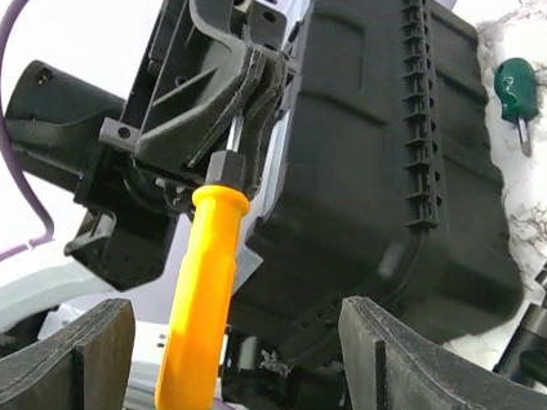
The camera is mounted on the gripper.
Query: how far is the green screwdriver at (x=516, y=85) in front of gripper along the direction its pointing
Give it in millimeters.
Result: About 309 mm.
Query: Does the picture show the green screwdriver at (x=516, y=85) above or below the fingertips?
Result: Above.
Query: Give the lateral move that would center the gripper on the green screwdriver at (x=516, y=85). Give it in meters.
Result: 0.237 m right.
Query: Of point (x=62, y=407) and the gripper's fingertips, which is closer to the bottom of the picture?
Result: Point (x=62, y=407).
